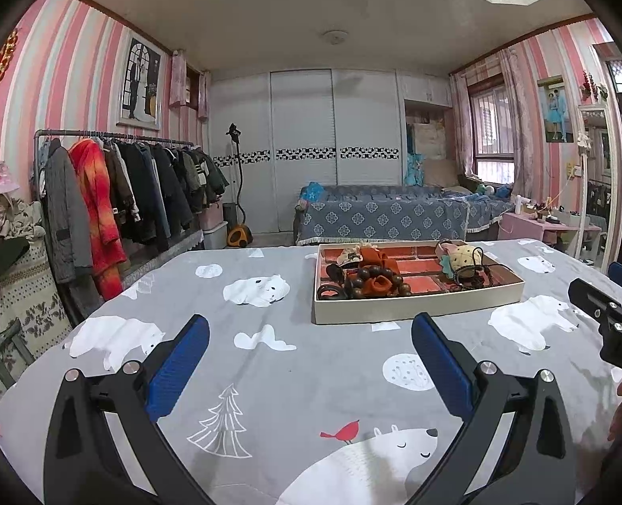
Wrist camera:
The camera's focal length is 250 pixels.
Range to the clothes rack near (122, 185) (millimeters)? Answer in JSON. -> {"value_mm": 1046}
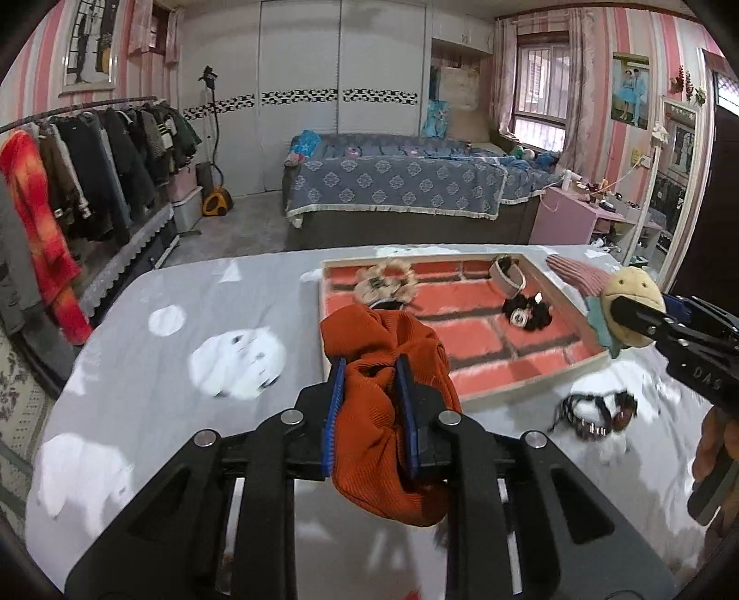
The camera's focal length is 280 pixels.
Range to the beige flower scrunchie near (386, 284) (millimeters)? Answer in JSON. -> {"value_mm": 382}
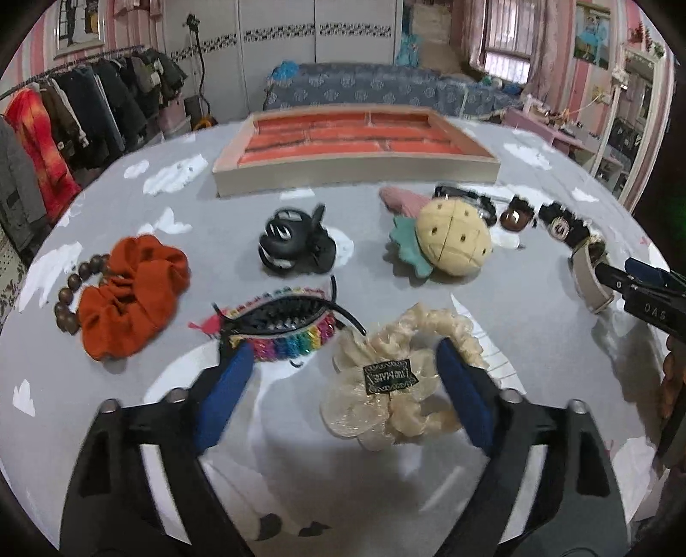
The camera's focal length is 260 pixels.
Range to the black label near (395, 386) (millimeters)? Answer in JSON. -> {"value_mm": 115}
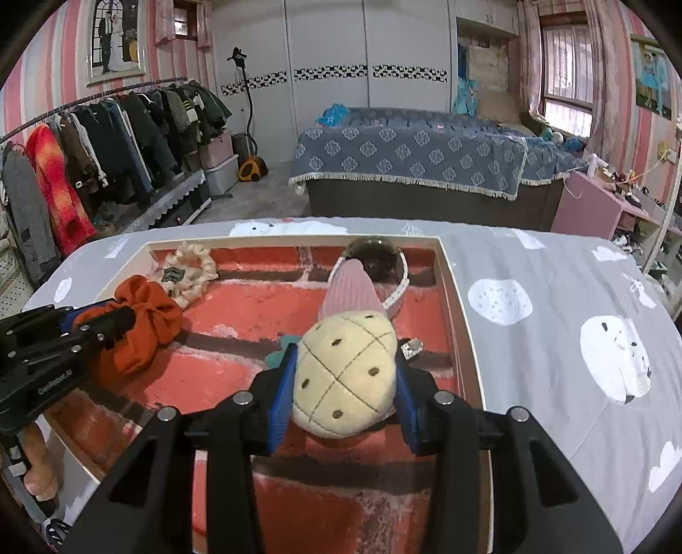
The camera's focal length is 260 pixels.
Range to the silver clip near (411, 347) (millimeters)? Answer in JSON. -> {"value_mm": 154}
